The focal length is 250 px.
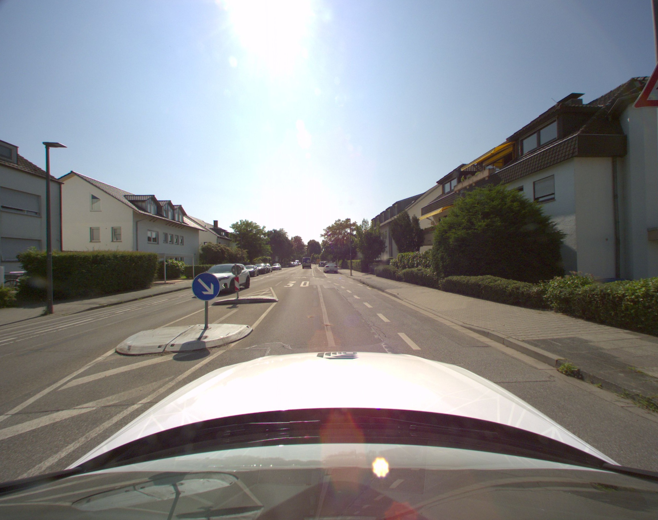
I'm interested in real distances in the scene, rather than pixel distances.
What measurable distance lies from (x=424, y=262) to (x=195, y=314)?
12.0 m

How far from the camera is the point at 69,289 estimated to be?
463 inches

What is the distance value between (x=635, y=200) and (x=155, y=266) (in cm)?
2642

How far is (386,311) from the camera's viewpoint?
772 centimetres

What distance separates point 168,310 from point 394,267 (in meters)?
14.2

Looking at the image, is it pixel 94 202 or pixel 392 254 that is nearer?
pixel 94 202

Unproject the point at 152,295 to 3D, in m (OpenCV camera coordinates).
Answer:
(-10.33, 2.08, 14.08)

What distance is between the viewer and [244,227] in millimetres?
51541

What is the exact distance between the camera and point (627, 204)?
34.0ft

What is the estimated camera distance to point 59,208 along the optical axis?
57.5 feet

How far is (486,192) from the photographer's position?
10688 mm

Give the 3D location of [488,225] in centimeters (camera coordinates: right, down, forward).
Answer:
(628, -132, 996)

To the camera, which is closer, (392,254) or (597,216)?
(597,216)

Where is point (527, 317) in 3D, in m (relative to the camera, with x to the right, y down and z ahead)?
(4.78, 1.43, 6.06)

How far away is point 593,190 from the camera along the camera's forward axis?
35.0ft

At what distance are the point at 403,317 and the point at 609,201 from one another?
1153cm

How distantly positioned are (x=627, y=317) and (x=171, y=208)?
124 ft

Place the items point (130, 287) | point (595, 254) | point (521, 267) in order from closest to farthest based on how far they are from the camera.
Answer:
point (521, 267) → point (595, 254) → point (130, 287)

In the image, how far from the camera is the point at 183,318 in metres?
7.61

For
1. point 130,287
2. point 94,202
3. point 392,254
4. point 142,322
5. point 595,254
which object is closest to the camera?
point 142,322

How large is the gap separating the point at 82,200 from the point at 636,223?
39821 mm

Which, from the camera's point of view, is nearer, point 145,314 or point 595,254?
point 145,314

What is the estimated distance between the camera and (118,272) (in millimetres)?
14434
